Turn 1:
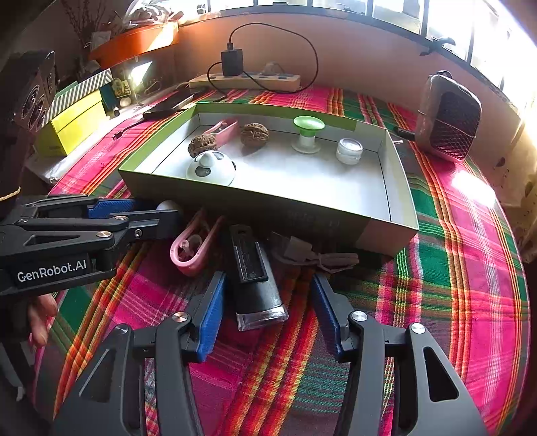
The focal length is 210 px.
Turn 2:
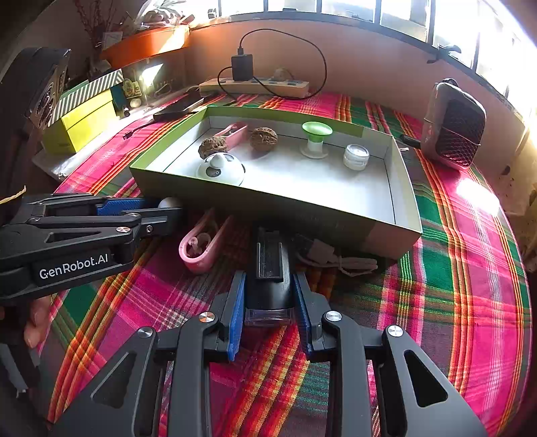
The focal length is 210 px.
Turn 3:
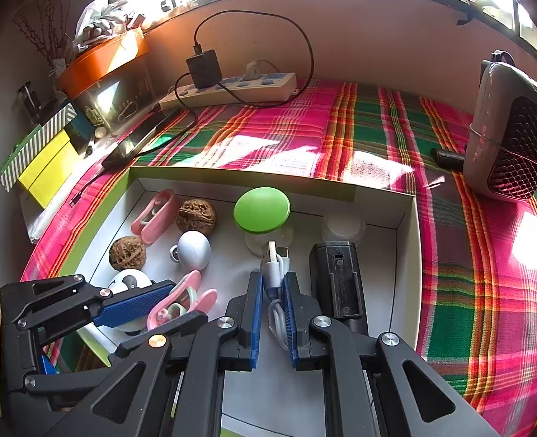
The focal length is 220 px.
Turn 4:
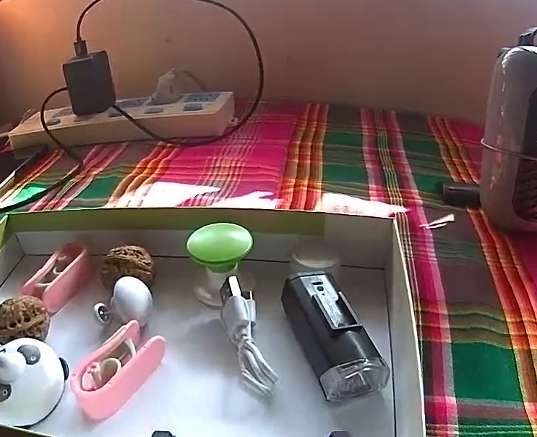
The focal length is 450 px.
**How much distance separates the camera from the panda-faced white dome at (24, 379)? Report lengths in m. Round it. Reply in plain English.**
That's 0.16 m.

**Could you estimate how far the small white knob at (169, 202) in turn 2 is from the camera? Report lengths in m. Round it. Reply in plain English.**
Maybe 0.14 m.

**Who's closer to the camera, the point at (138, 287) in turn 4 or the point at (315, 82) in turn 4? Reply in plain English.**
The point at (138, 287) in turn 4, by the look of it.

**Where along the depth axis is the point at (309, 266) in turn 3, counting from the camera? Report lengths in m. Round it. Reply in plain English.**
Depth: 0.13 m.

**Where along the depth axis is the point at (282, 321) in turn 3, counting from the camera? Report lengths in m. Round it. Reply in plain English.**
0.11 m or so.

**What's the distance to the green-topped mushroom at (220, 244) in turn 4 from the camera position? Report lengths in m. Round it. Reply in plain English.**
Around 0.22 m.

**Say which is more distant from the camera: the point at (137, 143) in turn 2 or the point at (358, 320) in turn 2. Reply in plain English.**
The point at (137, 143) in turn 2, by depth.

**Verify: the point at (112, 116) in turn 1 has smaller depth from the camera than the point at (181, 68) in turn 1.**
yes

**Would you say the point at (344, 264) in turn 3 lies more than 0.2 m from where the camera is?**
no

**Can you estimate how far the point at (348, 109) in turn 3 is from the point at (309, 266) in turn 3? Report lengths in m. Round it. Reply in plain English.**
0.23 m

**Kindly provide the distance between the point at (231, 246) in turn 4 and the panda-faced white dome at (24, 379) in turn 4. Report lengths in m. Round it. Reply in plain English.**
Best guess: 0.12 m.

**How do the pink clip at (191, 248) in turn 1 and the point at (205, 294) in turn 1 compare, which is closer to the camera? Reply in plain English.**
That's the point at (205, 294) in turn 1.

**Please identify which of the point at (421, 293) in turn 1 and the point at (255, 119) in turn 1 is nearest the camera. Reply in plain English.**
That would be the point at (421, 293) in turn 1.

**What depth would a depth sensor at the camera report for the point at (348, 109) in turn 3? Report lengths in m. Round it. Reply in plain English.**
Roughly 0.26 m from the viewpoint.

